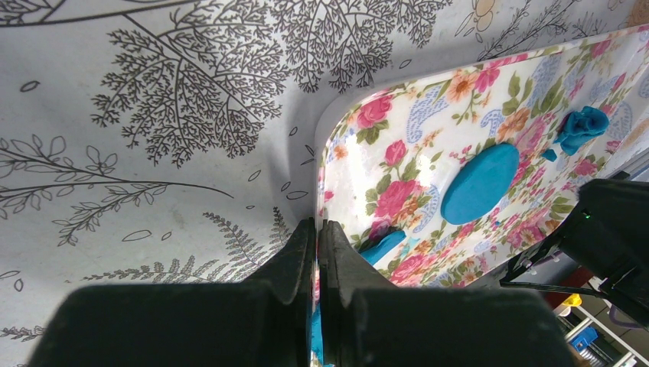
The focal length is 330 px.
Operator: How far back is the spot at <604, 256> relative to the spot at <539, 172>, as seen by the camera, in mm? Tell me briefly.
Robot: by 110 mm
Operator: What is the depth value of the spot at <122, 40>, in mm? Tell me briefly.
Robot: 76 mm or so.
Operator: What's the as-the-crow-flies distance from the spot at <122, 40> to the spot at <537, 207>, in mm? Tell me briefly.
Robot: Roughly 341 mm.
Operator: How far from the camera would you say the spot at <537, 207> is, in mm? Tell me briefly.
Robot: 306 mm from the camera.
